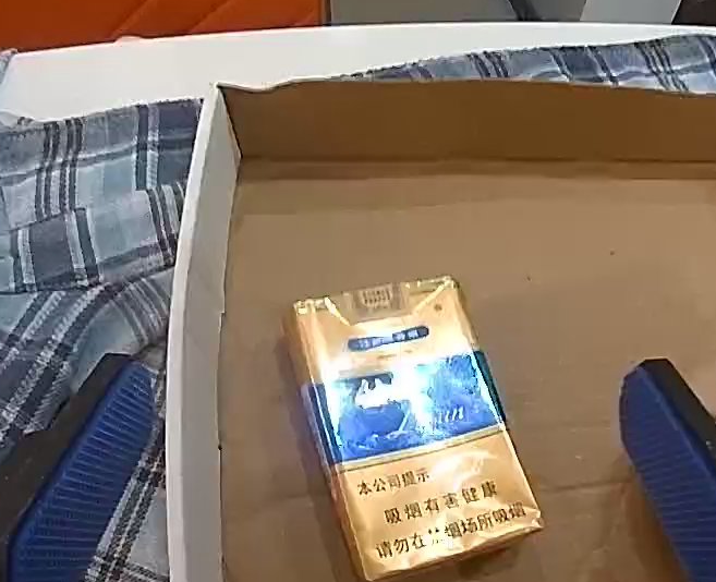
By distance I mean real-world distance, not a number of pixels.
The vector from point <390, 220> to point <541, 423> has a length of 9 centimeters.
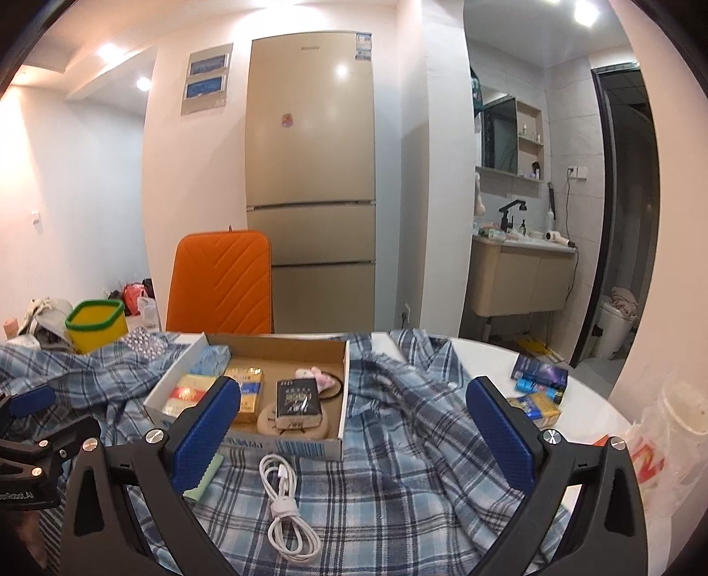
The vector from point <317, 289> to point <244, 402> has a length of 84 centimeters.
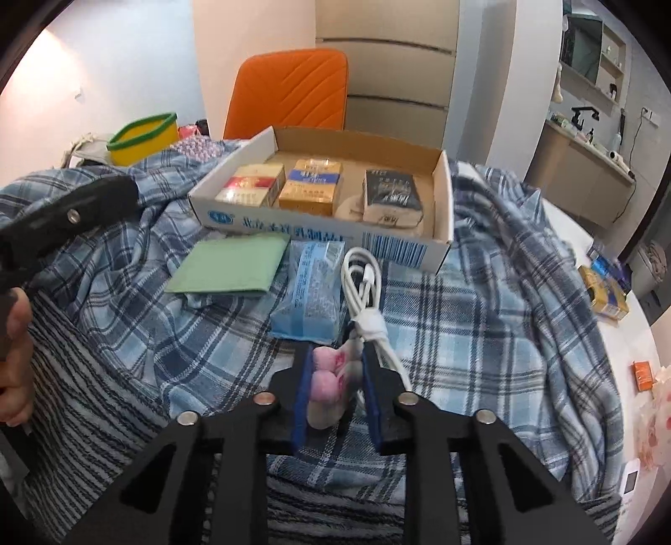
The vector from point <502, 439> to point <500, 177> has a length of 39 centimeters.
